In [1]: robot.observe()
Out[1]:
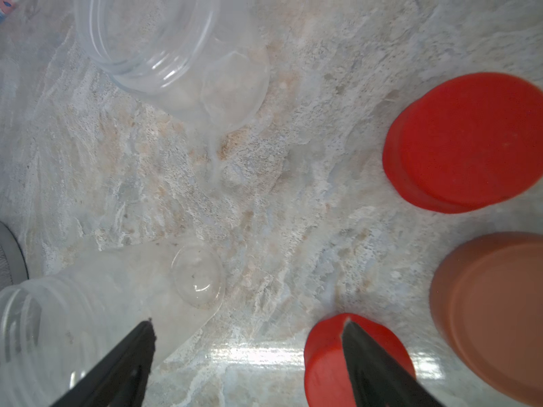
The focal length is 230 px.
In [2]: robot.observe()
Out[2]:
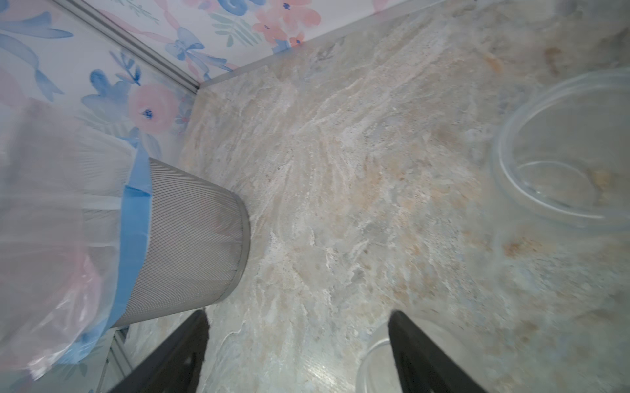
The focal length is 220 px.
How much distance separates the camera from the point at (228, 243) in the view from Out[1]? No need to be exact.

20 cm

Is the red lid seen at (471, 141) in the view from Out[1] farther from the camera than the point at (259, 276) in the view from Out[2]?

Nope

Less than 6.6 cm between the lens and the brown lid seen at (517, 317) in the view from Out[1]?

Nope

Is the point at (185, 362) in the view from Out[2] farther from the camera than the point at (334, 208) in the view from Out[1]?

Nope

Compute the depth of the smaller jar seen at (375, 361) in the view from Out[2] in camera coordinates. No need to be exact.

24 cm

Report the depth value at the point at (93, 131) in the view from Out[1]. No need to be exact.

25 cm

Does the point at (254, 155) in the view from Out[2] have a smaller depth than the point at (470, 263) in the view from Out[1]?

Nope

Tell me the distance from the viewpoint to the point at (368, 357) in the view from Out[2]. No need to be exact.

25 cm

